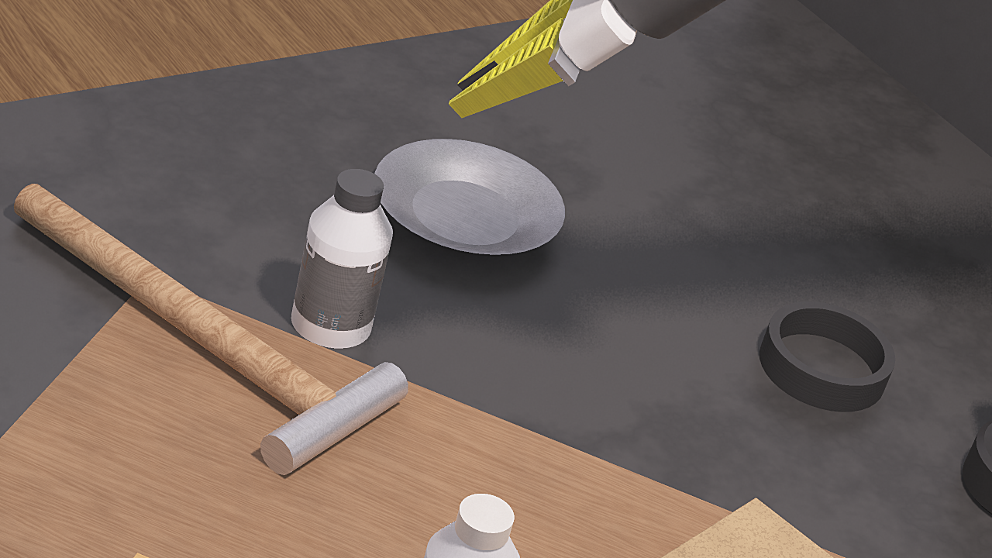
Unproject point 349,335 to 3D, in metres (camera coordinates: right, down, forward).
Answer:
(-0.097, 0.037, 1.387)

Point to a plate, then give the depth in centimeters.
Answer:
(470, 196), 155.6 centimeters

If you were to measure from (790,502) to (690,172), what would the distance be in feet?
1.22

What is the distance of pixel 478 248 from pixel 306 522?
30.6cm

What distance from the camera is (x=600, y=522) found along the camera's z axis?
1.31 m

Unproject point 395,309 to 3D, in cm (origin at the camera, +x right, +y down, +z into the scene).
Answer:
(-6.8, 2.1, 143.7)

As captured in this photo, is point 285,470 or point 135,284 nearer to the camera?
point 285,470

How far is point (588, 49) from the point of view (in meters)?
1.17

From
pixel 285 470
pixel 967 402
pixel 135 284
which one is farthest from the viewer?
pixel 967 402

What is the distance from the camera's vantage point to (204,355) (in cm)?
135.7

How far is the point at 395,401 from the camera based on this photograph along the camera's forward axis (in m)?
1.34

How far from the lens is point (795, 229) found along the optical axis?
1621 mm

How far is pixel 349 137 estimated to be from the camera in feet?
5.22

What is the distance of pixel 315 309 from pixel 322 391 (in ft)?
0.26

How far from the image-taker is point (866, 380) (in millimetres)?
1444

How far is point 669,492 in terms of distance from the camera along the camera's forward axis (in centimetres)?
134.6

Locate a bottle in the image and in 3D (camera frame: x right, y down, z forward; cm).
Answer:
(343, 263), at (-9.7, -1.0, 134.9)

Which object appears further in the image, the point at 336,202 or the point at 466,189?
the point at 466,189

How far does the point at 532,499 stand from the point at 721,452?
148 mm
